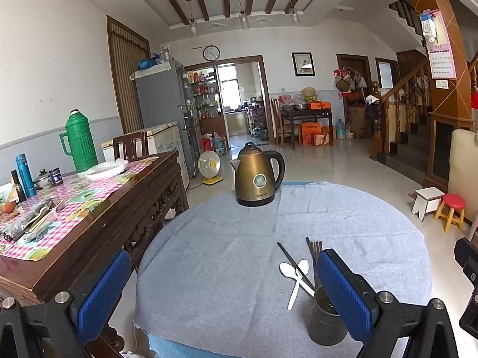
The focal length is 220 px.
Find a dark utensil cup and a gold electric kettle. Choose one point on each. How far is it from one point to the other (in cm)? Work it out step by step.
Dark utensil cup: at (326, 329), depth ≈ 26.3 cm
Gold electric kettle: at (255, 183), depth ≈ 80.8 cm
Gap in the image plane ≈ 24.5 cm
Depth gap = 80.8 − 26.3 = 54.5 cm
Total distance = √(gap in the image plane² + depth gap²) = √(24.5² + 54.5²) = 59.8 cm
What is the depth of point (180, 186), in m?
1.172
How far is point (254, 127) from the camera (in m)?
5.029
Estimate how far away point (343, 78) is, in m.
4.083
